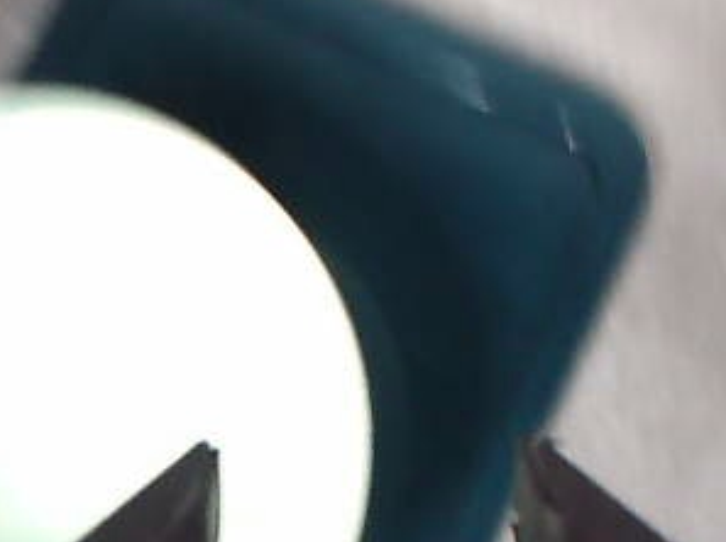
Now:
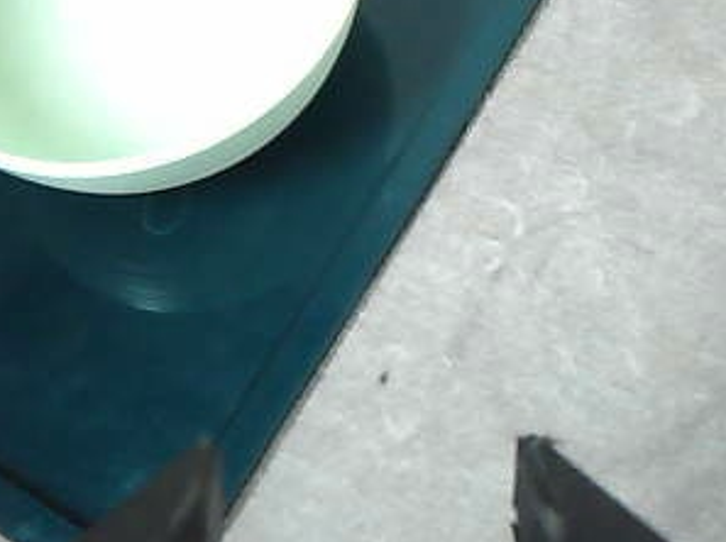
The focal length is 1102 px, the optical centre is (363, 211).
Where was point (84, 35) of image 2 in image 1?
[20, 447]
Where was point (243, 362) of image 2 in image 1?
out of view
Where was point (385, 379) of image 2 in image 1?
out of view
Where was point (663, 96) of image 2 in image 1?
out of view
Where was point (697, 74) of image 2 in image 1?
out of view
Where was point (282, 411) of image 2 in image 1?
out of view
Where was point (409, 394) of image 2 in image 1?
out of view
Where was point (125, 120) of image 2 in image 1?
out of view
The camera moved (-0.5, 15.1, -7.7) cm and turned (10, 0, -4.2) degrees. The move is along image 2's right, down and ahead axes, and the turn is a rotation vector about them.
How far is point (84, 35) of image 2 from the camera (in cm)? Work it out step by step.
In image 1: (20, 447)
Lens distortion: small
Without the rotation = (20, 447) rotated by (-10, 0, 4.2) degrees = (-23, 630)
Shift in y = 630 - 35 = 595 px
Pixels from centre = 630 - 211 = 419 px
Depth = (focal length * move down - pixels from centre * move ahead) / shift = (1102 * 15.1 - 419 * (-7.7)) / 595 = (16640.2 - (-3226.3)) / 595 = 19866.5 / 595 = 33.4 cm
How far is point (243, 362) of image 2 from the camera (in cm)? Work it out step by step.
In image 1: out of view, so can't triangulate
Depth by eye: about 30.2 cm
